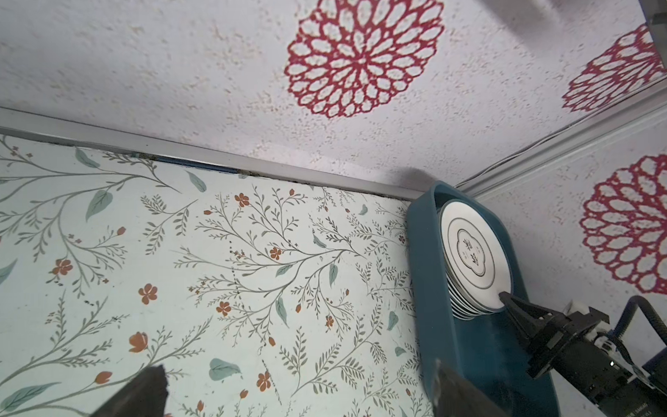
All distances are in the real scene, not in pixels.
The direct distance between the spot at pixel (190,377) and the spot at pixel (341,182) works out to 0.36 metres.
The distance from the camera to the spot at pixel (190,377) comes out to 0.24 metres.
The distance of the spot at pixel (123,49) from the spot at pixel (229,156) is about 0.16 metres.
